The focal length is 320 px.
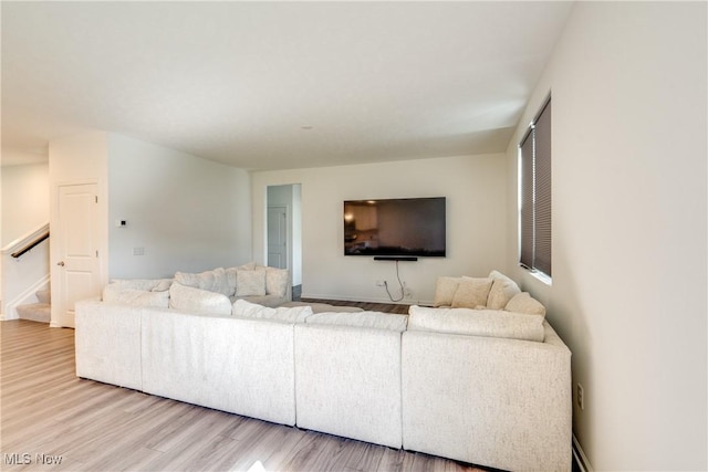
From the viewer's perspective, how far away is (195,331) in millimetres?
2332

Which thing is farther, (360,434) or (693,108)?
(360,434)

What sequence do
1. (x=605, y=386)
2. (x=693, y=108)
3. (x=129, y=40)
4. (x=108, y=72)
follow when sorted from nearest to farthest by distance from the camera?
1. (x=693, y=108)
2. (x=605, y=386)
3. (x=129, y=40)
4. (x=108, y=72)

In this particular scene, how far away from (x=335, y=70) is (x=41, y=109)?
3.17 meters

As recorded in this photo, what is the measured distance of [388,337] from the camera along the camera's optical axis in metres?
1.87

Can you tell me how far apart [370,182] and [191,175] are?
3082 mm

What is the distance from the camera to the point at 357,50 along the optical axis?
7.36ft

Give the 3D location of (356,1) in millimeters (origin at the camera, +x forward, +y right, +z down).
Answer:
(1771, 15, -1294)

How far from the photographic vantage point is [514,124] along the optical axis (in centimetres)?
383

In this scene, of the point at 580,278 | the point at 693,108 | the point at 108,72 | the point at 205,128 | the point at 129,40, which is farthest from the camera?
the point at 205,128

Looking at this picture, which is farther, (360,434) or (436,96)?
(436,96)

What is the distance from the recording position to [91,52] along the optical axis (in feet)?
7.34

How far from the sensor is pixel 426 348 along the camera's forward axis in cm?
179

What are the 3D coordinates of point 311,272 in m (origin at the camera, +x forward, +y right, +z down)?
(6.50, -0.86, 0.74)

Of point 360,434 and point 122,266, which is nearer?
point 360,434

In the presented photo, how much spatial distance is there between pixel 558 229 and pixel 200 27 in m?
2.64

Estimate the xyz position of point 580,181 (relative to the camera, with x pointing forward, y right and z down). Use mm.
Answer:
(1753, 1236, -296)

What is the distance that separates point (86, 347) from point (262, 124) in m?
2.78

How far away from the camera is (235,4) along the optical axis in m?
1.79

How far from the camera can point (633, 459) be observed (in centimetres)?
121

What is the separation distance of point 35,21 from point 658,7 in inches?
121

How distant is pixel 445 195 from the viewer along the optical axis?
5586 mm

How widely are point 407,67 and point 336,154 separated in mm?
2874
